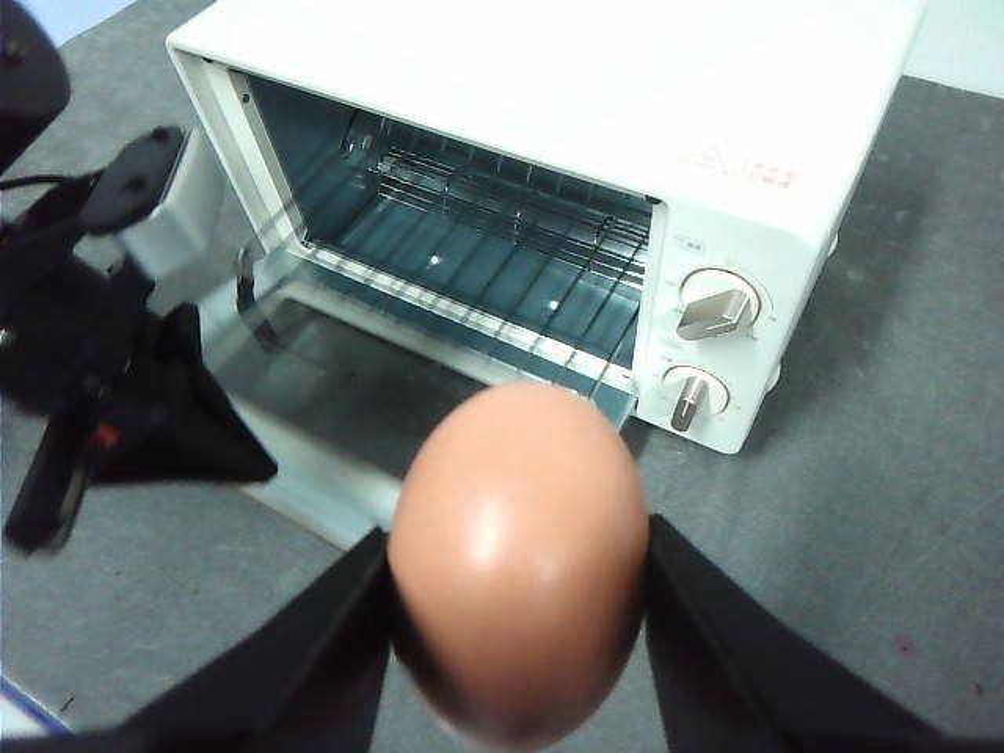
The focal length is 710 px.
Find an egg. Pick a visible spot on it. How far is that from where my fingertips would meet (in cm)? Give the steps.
Where the fingertips would meet: at (520, 544), depth ≈ 12.3 cm
Egg: at (518, 548), depth ≈ 9.3 cm
Ahead = object depth - fingertip depth = 9.3 - 12.3 = -3.0 cm
Right of the fingertips ≈ 0.0 cm
Down from the fingertips ≈ -0.7 cm
Distance = sqrt(ahead^2 + right^2 + down^2) = sqrt((-3.0)^2 + 0.0^2 + (-0.7)^2) = 3.1 cm
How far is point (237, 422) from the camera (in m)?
0.35
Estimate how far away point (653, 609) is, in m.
0.10
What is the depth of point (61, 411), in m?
0.29
